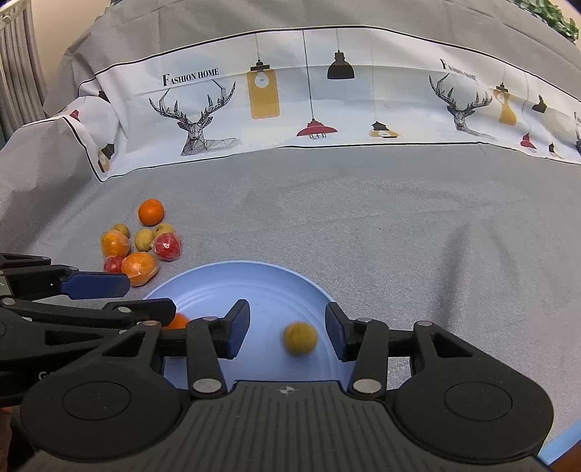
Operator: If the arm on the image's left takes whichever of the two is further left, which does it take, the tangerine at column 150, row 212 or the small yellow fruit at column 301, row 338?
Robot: the tangerine
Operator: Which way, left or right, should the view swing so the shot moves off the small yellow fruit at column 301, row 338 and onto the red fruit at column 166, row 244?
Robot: left
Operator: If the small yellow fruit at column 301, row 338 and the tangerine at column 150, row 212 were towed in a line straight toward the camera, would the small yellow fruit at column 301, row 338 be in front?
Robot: yes
